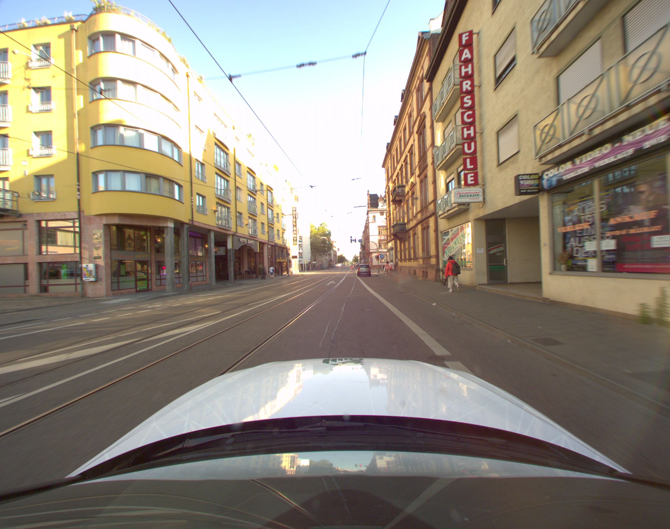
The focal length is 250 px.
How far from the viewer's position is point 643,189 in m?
5.21

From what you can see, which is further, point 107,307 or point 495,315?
point 107,307

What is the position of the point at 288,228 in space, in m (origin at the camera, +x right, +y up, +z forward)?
(-9.90, 6.71, 48.86)

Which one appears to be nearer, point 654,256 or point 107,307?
point 654,256

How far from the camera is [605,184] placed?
649 centimetres

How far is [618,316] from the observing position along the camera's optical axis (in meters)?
5.39

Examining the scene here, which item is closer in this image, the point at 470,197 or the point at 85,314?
the point at 470,197

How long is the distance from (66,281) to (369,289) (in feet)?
74.2

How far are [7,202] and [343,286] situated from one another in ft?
71.5

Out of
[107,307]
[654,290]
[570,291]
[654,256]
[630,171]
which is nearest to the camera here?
[654,290]

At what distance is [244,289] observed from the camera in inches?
852

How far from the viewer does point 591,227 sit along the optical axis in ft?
20.4

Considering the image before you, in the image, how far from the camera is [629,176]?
5947 millimetres

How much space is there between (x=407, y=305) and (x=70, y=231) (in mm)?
24420

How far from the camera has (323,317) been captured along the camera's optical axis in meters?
7.98

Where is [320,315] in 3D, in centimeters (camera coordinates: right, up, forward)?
(-62, -172, 828)

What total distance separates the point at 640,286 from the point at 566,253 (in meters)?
2.16

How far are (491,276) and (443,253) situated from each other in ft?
14.8

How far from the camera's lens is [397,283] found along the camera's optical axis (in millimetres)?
18262

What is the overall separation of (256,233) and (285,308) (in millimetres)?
23934

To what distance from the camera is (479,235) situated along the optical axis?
38.3 ft

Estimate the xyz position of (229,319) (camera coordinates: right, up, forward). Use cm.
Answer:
(-376, -190, 852)

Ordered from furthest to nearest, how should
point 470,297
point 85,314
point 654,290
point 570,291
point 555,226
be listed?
point 85,314 > point 470,297 > point 555,226 > point 570,291 > point 654,290
